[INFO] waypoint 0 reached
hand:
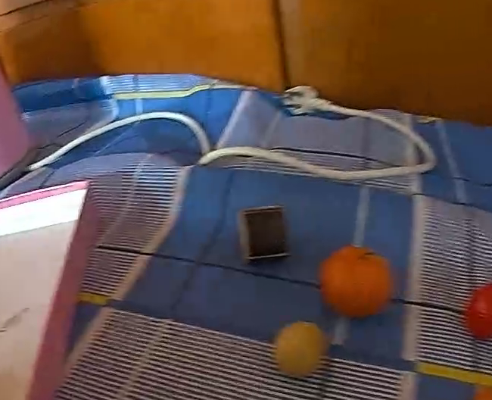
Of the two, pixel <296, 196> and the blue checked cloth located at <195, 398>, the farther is pixel <296, 196>.
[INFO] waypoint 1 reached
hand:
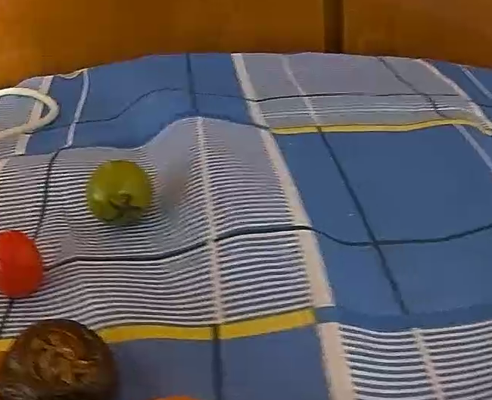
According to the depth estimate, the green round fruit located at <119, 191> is 0.210m from the camera.
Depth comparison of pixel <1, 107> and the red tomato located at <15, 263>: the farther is pixel <1, 107>.
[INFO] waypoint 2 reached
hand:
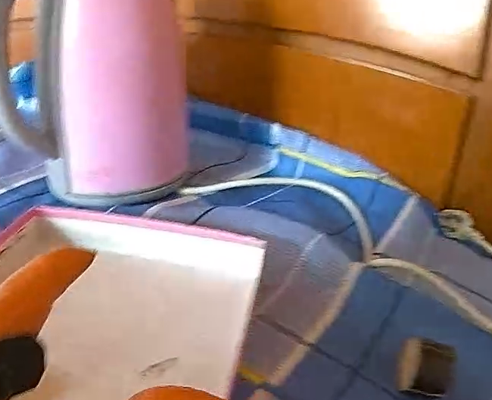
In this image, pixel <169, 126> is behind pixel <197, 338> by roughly 0.147m.
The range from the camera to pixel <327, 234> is 0.394m.
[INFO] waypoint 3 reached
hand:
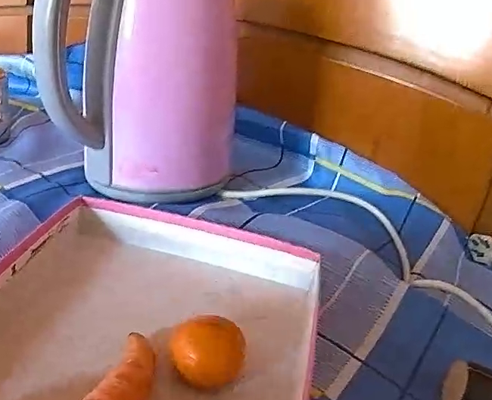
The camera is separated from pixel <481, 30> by 0.413m.
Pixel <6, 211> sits 0.353m from the camera.
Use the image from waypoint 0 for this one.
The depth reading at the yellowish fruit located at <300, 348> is 0.202m.
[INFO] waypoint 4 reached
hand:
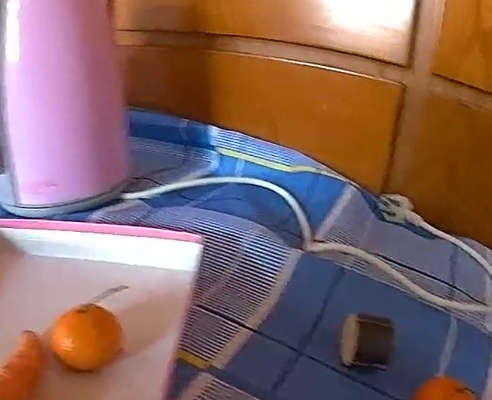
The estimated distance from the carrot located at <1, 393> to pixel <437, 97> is 0.456m.
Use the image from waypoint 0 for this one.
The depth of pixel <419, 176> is 0.357m.
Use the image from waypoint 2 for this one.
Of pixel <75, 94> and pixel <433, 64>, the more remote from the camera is pixel <433, 64>.
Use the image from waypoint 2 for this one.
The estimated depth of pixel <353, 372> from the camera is 0.264m.
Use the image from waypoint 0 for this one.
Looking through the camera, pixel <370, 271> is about 0.231m away.
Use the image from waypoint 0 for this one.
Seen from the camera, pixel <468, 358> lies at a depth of 0.211m.
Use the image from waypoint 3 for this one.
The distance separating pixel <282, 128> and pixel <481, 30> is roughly 0.252m.
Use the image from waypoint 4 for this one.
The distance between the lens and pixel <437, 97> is 0.449m.
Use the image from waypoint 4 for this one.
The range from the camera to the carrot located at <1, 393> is 0.184m.
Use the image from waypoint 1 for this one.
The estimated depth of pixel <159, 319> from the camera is 0.170m.
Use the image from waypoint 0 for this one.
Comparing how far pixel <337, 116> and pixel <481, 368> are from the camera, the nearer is pixel <481, 368>.
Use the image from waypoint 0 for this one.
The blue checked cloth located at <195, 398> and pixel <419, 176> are 0.253m apart.
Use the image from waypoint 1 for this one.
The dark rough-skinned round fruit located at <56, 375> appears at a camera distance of 0.129m.
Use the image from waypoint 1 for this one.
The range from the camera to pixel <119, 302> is 0.179m.
